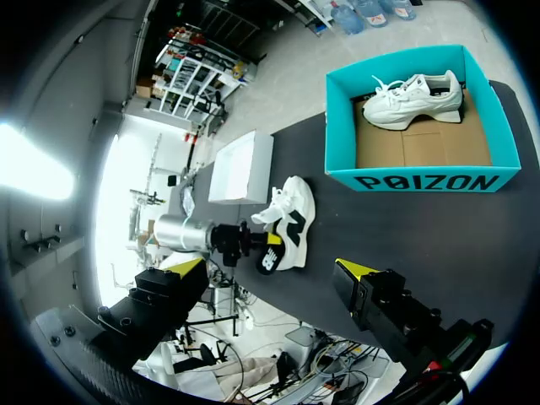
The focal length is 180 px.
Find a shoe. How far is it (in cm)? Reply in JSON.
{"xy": [289, 215], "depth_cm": 49.7}
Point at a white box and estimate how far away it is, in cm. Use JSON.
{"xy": [240, 175], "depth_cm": 88.9}
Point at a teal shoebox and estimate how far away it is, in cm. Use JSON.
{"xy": [351, 82], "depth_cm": 37.2}
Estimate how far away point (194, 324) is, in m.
1.545
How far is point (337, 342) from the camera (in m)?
0.851
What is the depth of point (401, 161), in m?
0.344
